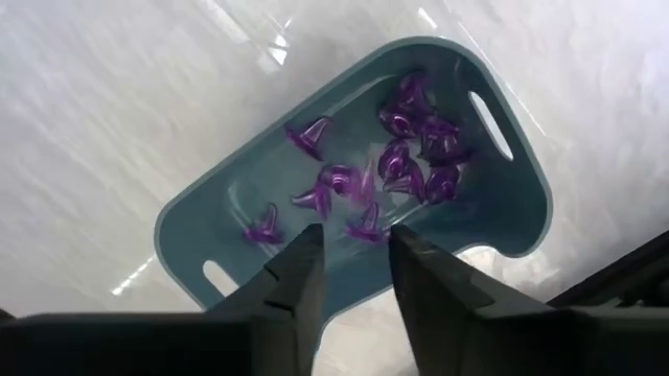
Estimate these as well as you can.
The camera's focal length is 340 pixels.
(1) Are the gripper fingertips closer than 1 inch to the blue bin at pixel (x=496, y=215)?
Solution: no
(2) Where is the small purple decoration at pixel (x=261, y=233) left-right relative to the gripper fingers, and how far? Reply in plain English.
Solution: The left-right offset of the small purple decoration at pixel (x=261, y=233) with respect to the end effector is 2.1 inches to the left.
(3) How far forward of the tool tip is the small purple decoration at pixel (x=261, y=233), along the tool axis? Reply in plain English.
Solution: The approach-axis offset between the TCP and the small purple decoration at pixel (x=261, y=233) is 3.4 inches.
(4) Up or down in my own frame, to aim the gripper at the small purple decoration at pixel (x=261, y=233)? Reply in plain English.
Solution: In the tool frame, pointing straight at the small purple decoration at pixel (x=261, y=233) requires the gripper to move down.
